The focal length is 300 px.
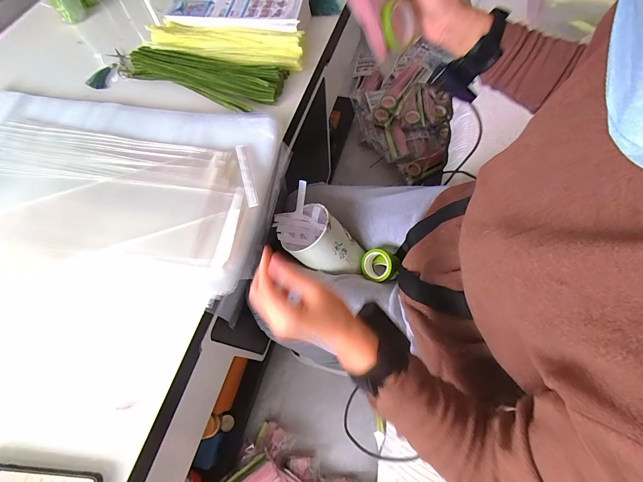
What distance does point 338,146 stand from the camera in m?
1.163

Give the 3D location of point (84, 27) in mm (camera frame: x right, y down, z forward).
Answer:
(-580, -522, 732)

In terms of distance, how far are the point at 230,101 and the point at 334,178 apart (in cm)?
61.0

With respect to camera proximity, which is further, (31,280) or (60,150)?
(60,150)

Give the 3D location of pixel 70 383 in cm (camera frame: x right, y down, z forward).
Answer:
(-32.6, 18.6, 38.9)

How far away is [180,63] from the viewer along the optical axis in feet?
1.873

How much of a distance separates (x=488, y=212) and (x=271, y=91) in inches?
16.39

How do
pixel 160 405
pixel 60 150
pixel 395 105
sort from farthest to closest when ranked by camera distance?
1. pixel 395 105
2. pixel 60 150
3. pixel 160 405

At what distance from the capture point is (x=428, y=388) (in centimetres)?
28.9

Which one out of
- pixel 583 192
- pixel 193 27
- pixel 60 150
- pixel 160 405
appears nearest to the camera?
pixel 583 192

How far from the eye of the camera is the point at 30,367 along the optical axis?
400mm

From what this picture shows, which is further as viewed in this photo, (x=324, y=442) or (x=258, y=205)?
(x=324, y=442)

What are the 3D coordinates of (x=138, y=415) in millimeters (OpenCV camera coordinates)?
(-218, 208, 356)

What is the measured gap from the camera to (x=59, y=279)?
0.437 m

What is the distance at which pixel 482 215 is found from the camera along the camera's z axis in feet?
1.036

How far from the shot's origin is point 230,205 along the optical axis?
1.425 ft

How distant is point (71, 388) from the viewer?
38.5cm

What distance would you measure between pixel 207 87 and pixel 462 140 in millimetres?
614

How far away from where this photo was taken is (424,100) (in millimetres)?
1164

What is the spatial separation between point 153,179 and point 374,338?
40.7 centimetres

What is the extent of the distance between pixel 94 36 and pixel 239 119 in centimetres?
57.8

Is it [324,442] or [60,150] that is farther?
[324,442]

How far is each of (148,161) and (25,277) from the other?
0.241 m
